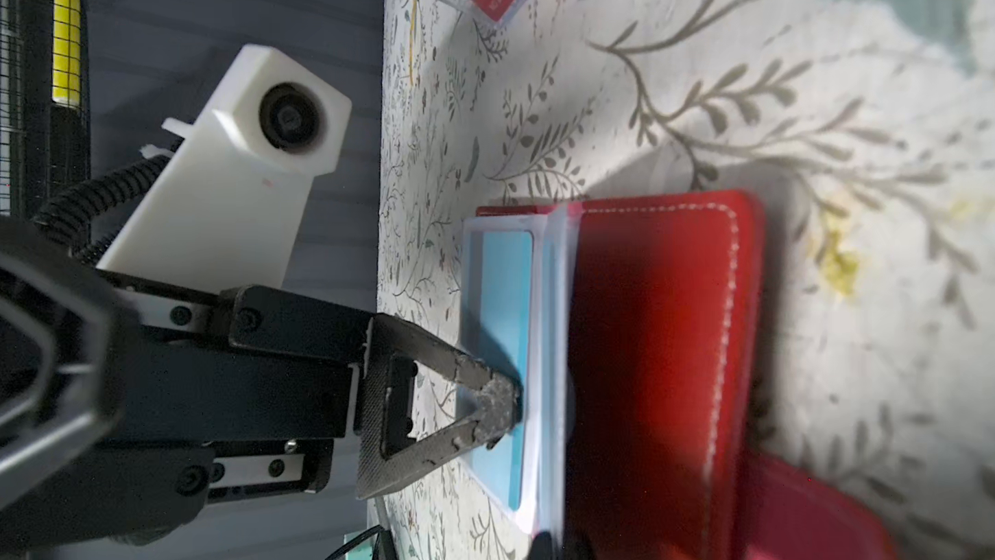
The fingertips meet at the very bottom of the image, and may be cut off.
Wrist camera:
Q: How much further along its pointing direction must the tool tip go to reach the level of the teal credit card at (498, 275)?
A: 0.086 m
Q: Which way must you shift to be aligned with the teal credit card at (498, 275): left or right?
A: left
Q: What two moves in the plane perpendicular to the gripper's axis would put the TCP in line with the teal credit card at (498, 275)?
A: left: 0.021 m and up: 0.021 m
